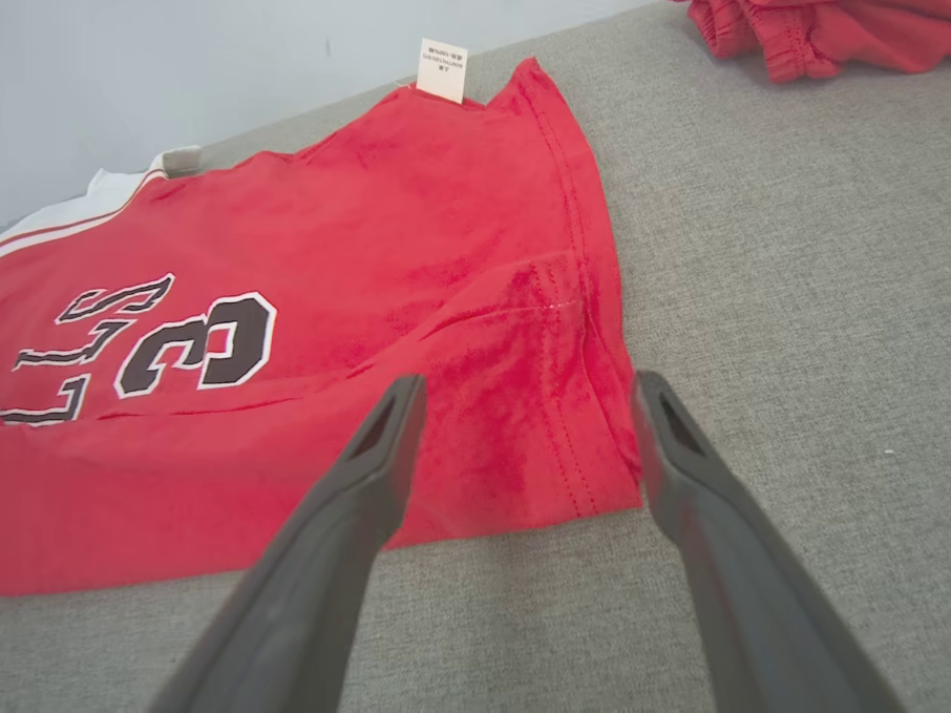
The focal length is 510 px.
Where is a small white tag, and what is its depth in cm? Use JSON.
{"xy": [440, 81], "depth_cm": 27.7}
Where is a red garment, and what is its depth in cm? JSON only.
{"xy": [892, 13], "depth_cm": 22.3}
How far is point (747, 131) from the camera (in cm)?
23.3
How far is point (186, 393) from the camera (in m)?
0.201
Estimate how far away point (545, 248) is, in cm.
20.9
